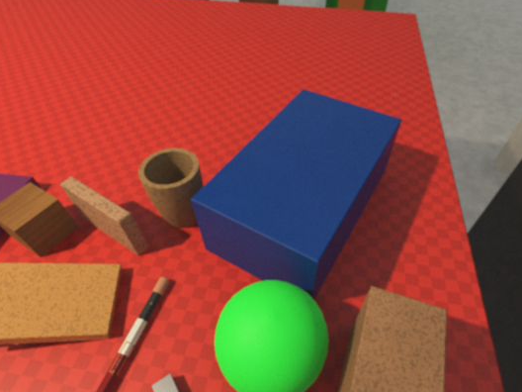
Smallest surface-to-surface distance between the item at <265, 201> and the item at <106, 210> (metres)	0.050
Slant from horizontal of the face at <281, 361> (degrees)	38
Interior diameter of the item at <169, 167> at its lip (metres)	0.039
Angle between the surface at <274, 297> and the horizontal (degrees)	20
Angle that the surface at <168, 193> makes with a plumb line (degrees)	0
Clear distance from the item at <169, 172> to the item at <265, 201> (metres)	0.018
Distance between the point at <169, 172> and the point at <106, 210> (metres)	0.063
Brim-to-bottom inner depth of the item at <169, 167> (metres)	0.058
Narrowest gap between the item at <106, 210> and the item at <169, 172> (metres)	0.021
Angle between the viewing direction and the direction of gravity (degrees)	42
